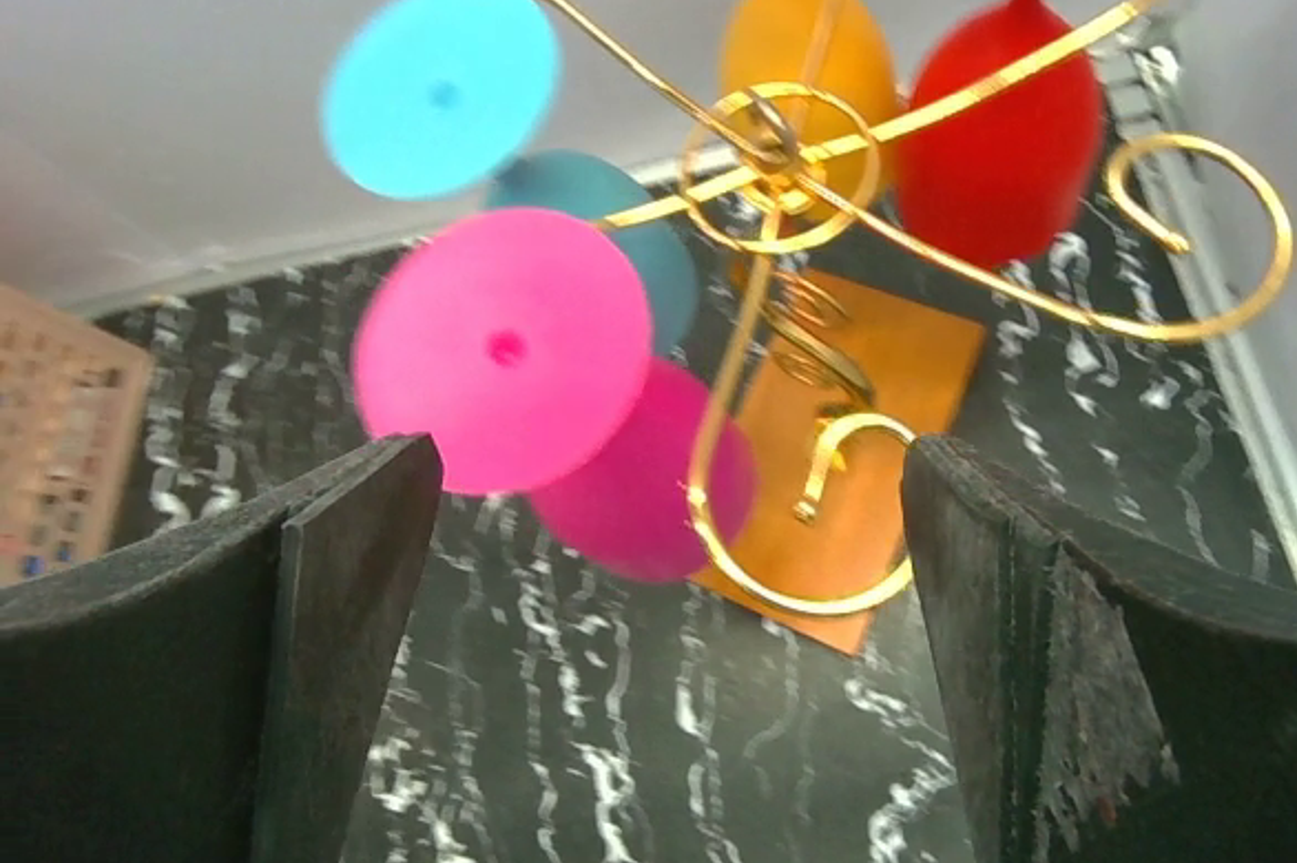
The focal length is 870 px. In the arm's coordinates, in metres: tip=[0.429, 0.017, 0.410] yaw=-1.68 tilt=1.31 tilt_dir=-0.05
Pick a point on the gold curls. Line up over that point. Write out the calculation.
Gold curls: at (773, 167)
Going straight down, the gripper lands at: (849, 653)
Gap right in the picture ≈ 0.014 m (as if seen from straight overhead; perspective puts the point's pixel left of the landing spot)
Gap up in the picture ≈ 0.102 m
Picture right, in the arm's axes = (cos(yaw), sin(yaw)) = (cos(-1.68), sin(-1.68)) = (-0.109, -0.994)
Picture up, in the arm's axes = (-sin(yaw), cos(yaw)) = (0.994, -0.109)
Move = gap right × picture right + gap up × picture up = 0.014 × (-0.109, -0.994) + 0.102 × (0.994, -0.109) = (0.100, -0.025) m
Goal = tip + move = (0.429, 0.017) + (0.100, -0.025) = (0.529, -0.008) m
Distance to move = √(0.100² + (-0.025)²) = 0.103 m
Lined up before the move (within 0.02 m)? 0.103 ≥ 0.02, so no
